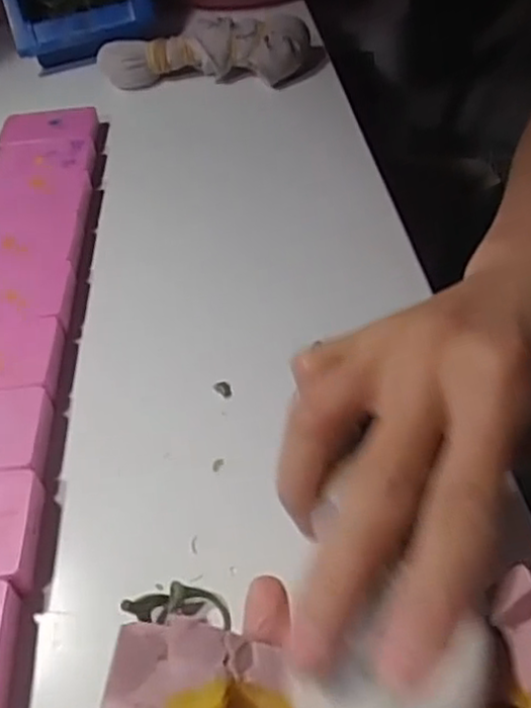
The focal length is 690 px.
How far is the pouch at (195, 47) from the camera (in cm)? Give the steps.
Endpoints: (98, 52), (315, 48)
True size ≈ 17.8 cm
Apparent size = √((315 - 98)² + (52 - 48)²) = 217 px
Depth = focal length × true size / apparent size = 690 × 17.8 / 217 = 56.6 cm
